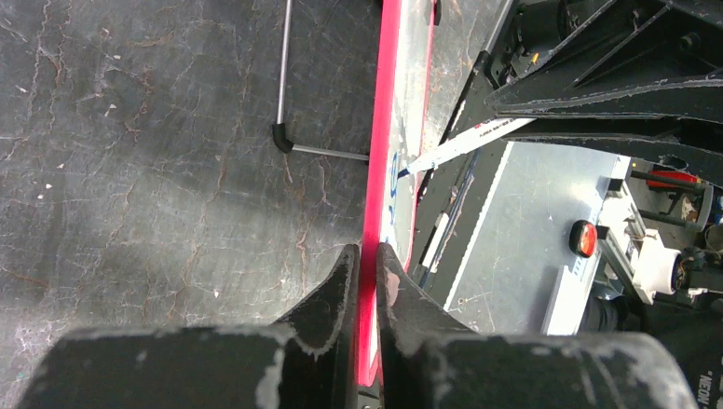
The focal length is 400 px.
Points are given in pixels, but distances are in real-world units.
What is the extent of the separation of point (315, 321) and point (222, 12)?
0.935ft

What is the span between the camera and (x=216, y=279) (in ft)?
1.038

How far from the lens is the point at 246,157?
0.320 metres

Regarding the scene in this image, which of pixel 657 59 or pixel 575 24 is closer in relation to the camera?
pixel 657 59

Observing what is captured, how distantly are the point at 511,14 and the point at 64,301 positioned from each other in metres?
0.559

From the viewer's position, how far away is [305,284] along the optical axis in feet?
1.211

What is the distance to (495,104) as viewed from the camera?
0.191 metres

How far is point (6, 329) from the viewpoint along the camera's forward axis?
24.0cm

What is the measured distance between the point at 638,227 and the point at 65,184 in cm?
107.9

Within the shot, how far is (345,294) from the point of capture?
0.321ft

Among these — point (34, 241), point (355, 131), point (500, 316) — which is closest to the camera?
point (34, 241)

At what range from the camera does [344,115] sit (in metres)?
0.376

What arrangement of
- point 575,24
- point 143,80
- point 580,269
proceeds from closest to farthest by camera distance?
point 143,80, point 575,24, point 580,269

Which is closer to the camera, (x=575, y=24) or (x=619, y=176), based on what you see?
(x=575, y=24)

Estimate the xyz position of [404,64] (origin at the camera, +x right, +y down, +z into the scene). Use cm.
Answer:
(1.8, -5.7, 16.4)

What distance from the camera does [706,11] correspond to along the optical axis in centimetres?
14.7

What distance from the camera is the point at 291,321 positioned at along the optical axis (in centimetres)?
8.3

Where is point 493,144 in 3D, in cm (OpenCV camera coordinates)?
(17.9, -8.1, 53.8)

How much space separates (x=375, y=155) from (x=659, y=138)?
0.121 meters

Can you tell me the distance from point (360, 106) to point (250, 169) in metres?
0.126

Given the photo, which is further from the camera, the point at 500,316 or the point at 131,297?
the point at 500,316

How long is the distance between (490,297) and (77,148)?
516 mm

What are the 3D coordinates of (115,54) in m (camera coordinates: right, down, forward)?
(-0.156, -0.095, 0.257)
